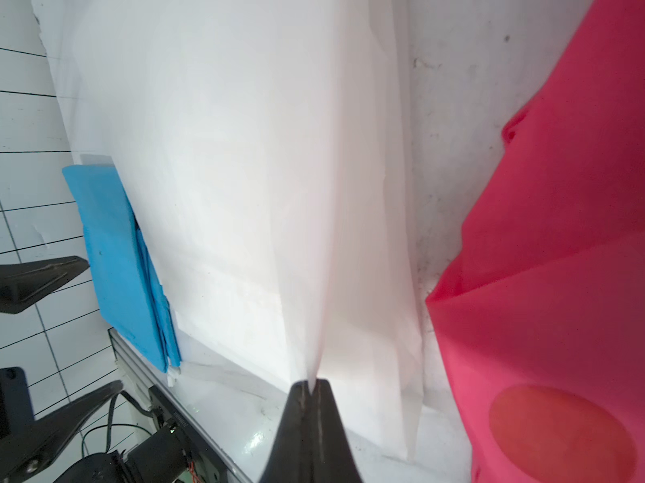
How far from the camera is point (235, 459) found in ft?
0.96

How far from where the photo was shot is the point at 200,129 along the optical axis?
121mm

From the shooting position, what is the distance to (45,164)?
0.44m

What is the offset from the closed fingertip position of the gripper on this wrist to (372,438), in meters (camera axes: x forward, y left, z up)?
(0.057, -0.030, -0.052)

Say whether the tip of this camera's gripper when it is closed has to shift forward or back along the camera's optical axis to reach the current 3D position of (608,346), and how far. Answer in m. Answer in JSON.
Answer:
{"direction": "back", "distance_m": 0.019}

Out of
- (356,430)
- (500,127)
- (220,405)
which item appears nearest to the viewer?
(500,127)

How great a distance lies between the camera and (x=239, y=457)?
0.28 meters

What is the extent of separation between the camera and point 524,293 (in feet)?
0.28

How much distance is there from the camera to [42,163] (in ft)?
1.45

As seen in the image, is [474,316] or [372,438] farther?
[372,438]

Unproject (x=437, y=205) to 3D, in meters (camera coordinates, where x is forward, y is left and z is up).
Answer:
(0.107, -0.044, 0.013)

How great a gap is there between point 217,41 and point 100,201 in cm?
30.9

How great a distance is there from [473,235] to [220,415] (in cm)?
31.1

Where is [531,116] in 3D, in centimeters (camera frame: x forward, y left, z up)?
(7.5, -5.6, 3.1)

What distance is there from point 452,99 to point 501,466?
0.413 ft

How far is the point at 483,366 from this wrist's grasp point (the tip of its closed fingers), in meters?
0.06

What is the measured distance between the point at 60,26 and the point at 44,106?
0.17m

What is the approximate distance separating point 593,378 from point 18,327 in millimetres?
701

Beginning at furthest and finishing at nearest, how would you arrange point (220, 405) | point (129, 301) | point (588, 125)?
point (129, 301) > point (220, 405) > point (588, 125)

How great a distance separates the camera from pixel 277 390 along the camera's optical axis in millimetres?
200

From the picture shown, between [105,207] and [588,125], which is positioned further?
[105,207]

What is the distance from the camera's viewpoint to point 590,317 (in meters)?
0.08

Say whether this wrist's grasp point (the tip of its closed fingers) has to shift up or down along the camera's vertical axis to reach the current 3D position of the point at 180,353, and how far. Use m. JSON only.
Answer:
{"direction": "down", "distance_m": 0.077}

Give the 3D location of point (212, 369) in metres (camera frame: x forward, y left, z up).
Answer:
(0.275, 0.114, -0.123)

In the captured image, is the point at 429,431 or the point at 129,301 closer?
the point at 429,431

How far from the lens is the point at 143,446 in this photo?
34.7 cm

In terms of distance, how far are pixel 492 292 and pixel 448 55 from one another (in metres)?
0.07
